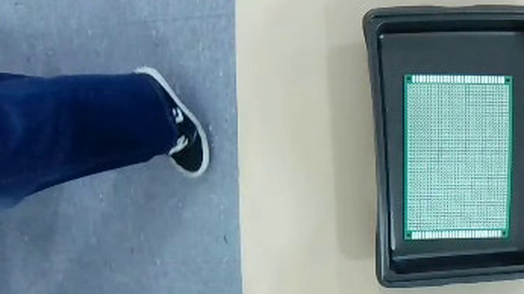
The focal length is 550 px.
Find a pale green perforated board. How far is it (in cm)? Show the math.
Location: (456, 114)
Edges: (458, 76), (458, 238)
Size in pixels = 238 - 76 = 162 px
True size ≈ 11.9 cm
Depth = focal length × true size / size in pixels = 550 × 11.9 / 162 = 40.4 cm
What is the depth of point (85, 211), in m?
1.327
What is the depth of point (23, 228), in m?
1.351
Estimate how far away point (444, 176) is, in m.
0.388
